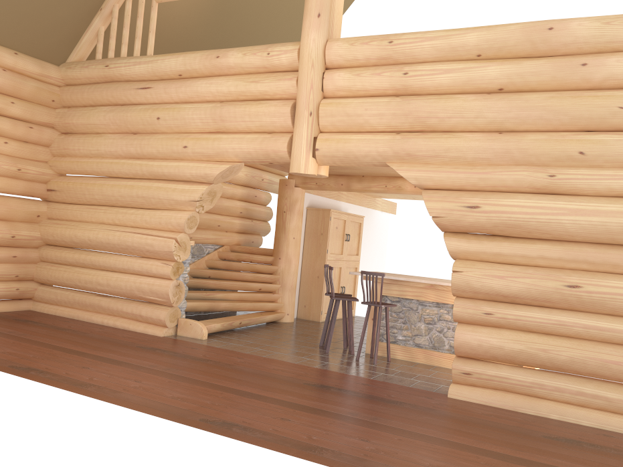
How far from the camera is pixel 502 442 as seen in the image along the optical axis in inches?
214

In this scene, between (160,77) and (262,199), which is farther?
(262,199)

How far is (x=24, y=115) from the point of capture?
10097mm

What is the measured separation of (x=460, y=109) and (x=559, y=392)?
3446 mm

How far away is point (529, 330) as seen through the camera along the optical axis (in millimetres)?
6737

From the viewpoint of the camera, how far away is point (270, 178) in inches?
535

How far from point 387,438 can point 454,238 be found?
113 inches

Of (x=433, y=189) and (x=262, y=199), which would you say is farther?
(x=262, y=199)

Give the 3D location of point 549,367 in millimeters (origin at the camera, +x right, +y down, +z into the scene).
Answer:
(2653, 1494, 6597)

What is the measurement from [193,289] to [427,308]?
492 centimetres

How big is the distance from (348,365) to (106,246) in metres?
4.51

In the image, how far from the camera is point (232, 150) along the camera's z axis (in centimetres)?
876

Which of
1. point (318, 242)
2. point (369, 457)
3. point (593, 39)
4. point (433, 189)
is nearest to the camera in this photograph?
point (369, 457)

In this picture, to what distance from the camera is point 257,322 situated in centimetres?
1101

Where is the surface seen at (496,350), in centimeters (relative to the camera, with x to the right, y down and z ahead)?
(212, 134, 681)

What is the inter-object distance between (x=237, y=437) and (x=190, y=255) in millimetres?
5103

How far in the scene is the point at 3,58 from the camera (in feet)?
31.7

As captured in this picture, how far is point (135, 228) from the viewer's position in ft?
31.8

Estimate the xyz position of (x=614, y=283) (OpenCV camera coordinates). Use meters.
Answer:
(3.23, 0.53, 6.31)

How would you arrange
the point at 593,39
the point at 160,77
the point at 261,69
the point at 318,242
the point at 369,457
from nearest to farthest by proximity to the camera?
1. the point at 369,457
2. the point at 593,39
3. the point at 261,69
4. the point at 160,77
5. the point at 318,242

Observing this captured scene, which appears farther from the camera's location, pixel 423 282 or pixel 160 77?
pixel 160 77

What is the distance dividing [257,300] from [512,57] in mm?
6699

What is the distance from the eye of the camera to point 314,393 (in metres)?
6.56
